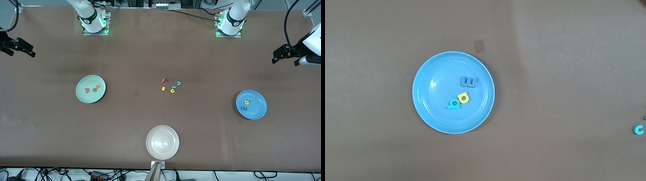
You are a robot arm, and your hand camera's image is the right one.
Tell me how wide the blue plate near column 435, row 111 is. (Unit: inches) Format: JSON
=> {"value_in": 7.9}
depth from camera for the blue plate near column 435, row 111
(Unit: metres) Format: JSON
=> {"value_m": 0.572}
